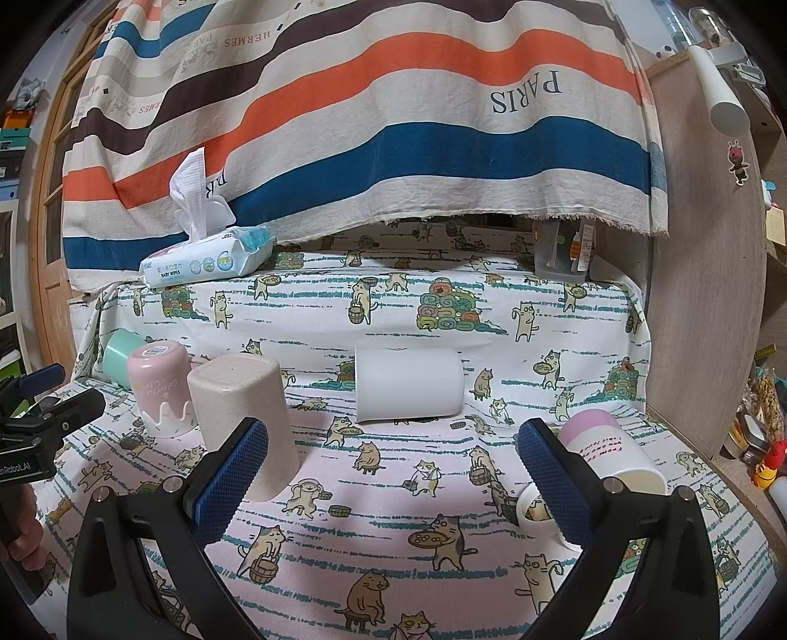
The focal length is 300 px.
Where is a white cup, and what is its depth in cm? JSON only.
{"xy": [397, 383], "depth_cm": 29.1}
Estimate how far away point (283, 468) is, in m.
0.216
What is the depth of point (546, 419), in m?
0.353
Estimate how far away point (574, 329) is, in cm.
34.8
